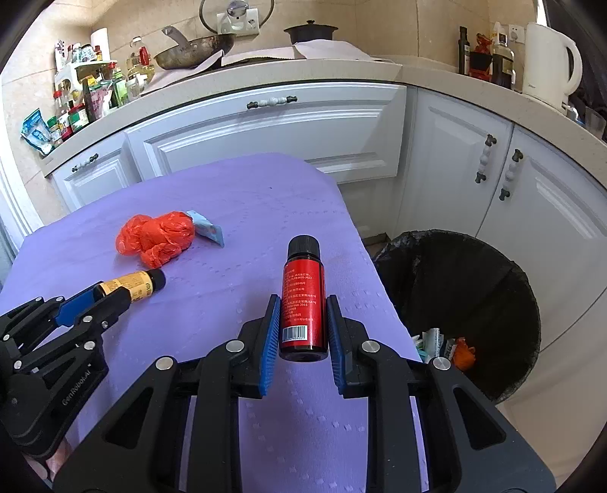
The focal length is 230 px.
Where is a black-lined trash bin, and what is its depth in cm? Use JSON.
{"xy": [467, 303], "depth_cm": 32.4}
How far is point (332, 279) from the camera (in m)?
0.180
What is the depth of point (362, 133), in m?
0.600
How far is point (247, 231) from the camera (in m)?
0.233
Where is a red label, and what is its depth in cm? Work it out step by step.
Pixel: (302, 300)
Opposite edges: (282, 303), (324, 303)
Size in the image = 324 - 282 = 42 px
True size: about 2.1 cm
Distance from the camera = focal length * true size / size in the image = 230 * 2.1 / 42 = 11.5 cm
